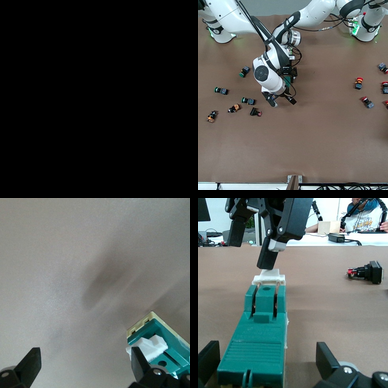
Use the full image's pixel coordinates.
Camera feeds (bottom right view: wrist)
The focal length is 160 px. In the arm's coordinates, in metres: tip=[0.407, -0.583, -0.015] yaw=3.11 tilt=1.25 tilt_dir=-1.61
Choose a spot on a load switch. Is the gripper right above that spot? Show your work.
Load switch: pixel (262, 342)
Spot straight below the gripper: (268, 350)
Offset right in the picture ~ -0.002 m
Offset up in the picture ~ -0.028 m, after correcting for the viewing angle (in raw pixels, the point is above the landing spot)
Picture right, in the arm's axes = (cos(yaw), sin(yaw)) = (cos(3.11), sin(3.11)) = (-1.000, 0.032)
Picture up, in the arm's axes = (-sin(yaw), cos(yaw)) = (-0.032, -1.000)
Move = offset right * picture right + offset up * picture up = -0.002 * (-1.000, 0.032) + (-0.028) * (-0.032, -1.000) = (0.003, 0.028) m
Goal = tip + move = (0.407, -0.583) + (0.003, 0.028) = (0.410, -0.555) m
Distance to move = sqrt(0.003**2 + 0.028**2) = 0.028 m
Lined up (within 0.02 m)? 0.028 >= 0.02, so no
